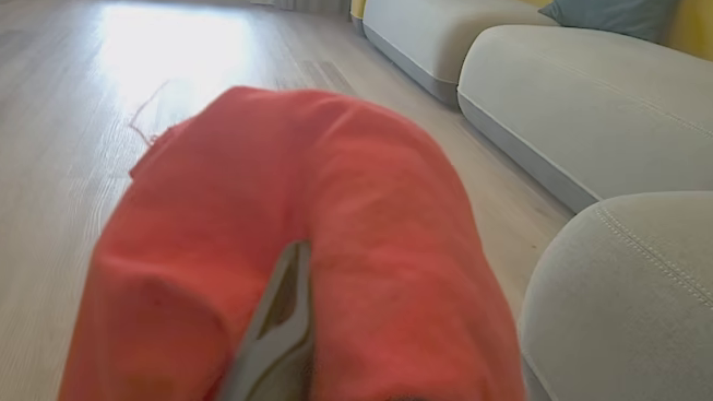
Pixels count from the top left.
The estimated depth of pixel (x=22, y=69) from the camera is 73.6 in.
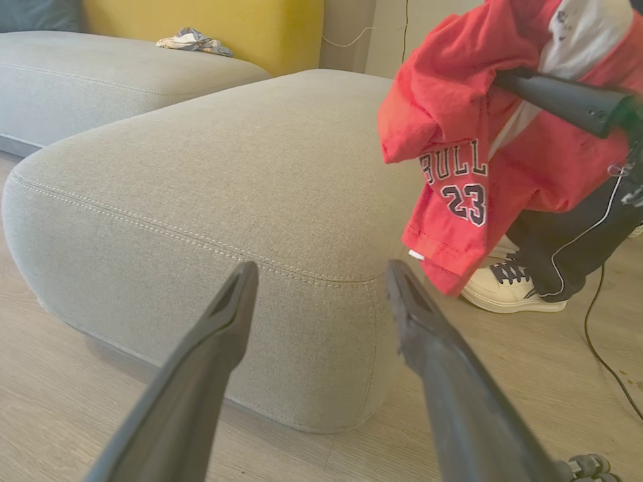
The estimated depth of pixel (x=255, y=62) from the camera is 46.8 in.
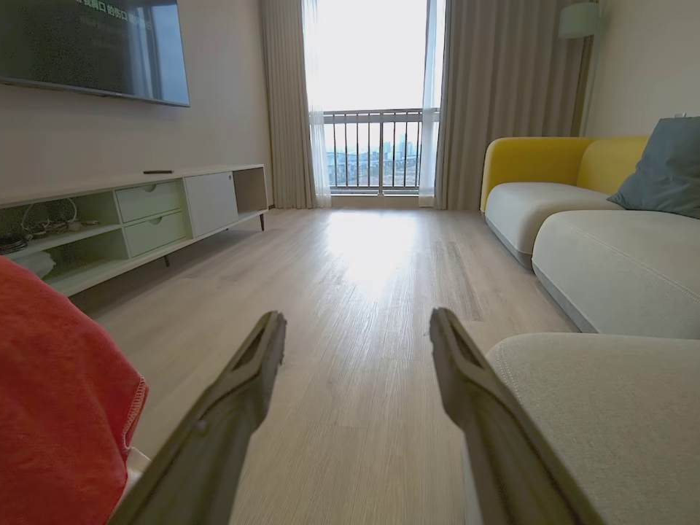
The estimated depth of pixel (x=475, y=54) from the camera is 127.6 in.
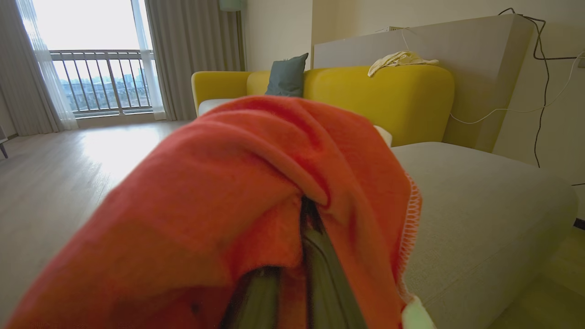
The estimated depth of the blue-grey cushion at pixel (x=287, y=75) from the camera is 67.8 in.
